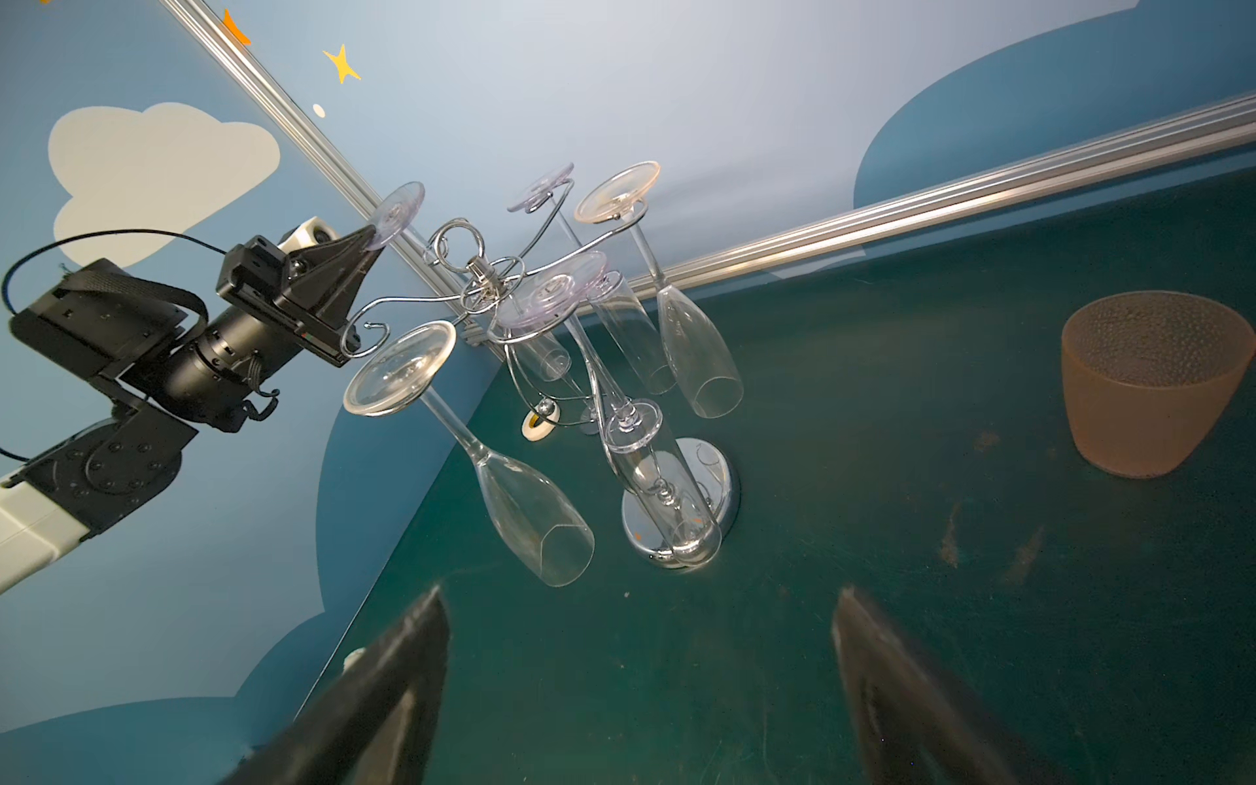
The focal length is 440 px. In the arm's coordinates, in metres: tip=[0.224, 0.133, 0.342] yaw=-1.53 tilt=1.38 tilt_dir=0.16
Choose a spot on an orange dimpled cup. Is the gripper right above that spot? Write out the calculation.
Orange dimpled cup: at (1132, 355)
Going straight down, the gripper lands: below the picture
Gap right in the picture ≈ 0.253 m
Gap up in the picture ≈ 0.188 m
Picture right, in the arm's axes = (cos(yaw), sin(yaw)) = (cos(-1.53), sin(-1.53)) = (0.041, -0.999)
Picture up, in the arm's axes = (-sin(yaw), cos(yaw)) = (0.999, 0.041)
Move = gap right · picture right + gap up · picture up = 0.253 · (0.041, -0.999) + 0.188 · (0.999, 0.041) = (0.198, -0.245) m
New position = tip + move = (0.224, 0.133) + (0.198, -0.245) = (0.422, -0.112) m
Distance to move = √(0.198² + (-0.245)²) = 0.315 m
Lined up (within 0.02 m)? 0.315 ≥ 0.02, so no
